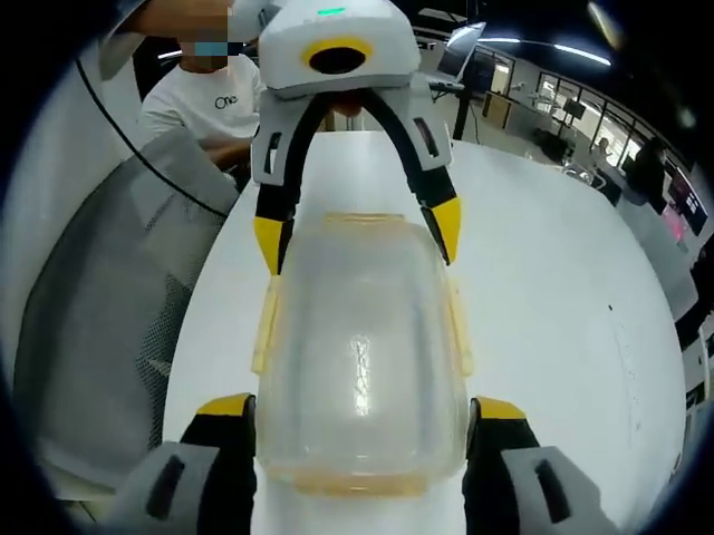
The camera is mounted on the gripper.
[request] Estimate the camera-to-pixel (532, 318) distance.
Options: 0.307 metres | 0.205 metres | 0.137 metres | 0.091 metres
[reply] 0.205 metres
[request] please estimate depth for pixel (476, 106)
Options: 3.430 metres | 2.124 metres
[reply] 3.430 metres
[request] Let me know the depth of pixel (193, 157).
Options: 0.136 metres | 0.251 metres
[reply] 0.251 metres
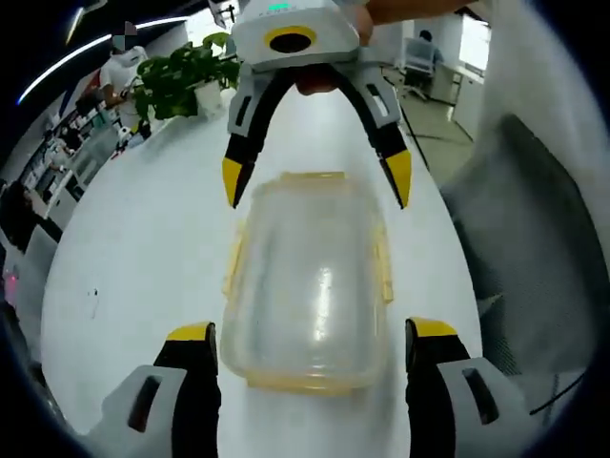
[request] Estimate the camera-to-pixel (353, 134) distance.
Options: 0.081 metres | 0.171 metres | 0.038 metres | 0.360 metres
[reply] 0.360 metres
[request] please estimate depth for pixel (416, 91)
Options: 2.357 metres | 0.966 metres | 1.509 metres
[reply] 2.357 metres
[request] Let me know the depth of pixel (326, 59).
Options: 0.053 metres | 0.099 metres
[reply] 0.099 metres
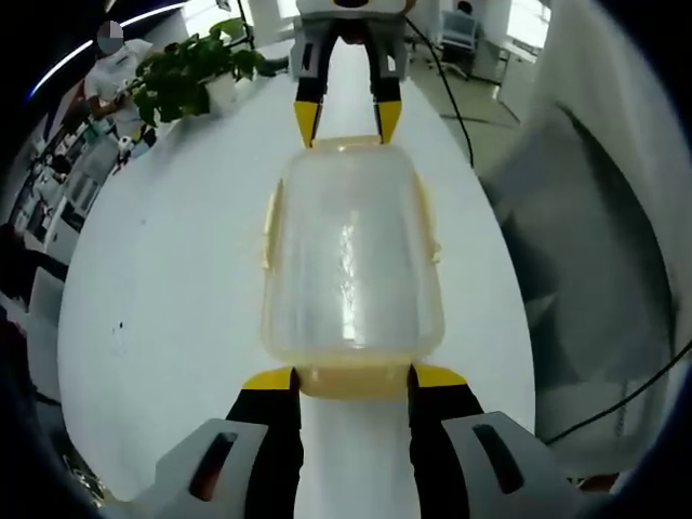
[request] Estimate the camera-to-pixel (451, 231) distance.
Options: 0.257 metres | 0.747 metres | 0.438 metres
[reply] 0.257 metres
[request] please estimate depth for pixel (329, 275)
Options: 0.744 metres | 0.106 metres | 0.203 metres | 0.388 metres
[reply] 0.203 metres
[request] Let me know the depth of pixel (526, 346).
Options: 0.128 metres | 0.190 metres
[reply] 0.190 metres
